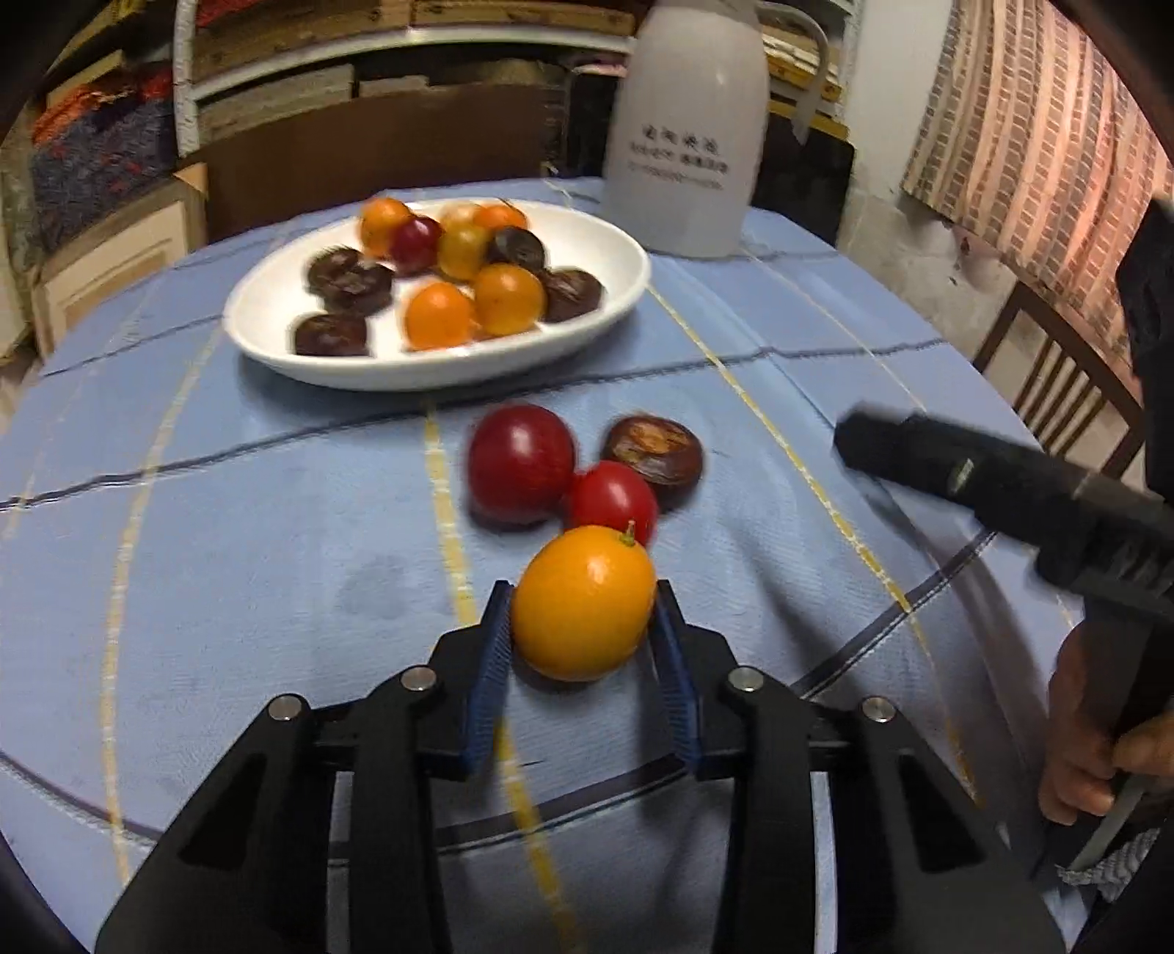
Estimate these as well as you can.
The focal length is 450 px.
In the photo, does the tomato at <609, 494> lie right or left of the white plate at <271, 296>? Answer: right
does moving the tomato at <609, 494> to the white plate at <271, 296> mean bringing it closer to the camera or farther from the camera? Answer: farther
Relative to the white jug, which way is the white plate at <271, 296> in the photo: right or left? Answer: left
Is the white plate at <271, 296> on the right-hand or left-hand side of the orange fruit at <580, 610> in this picture? Answer: left
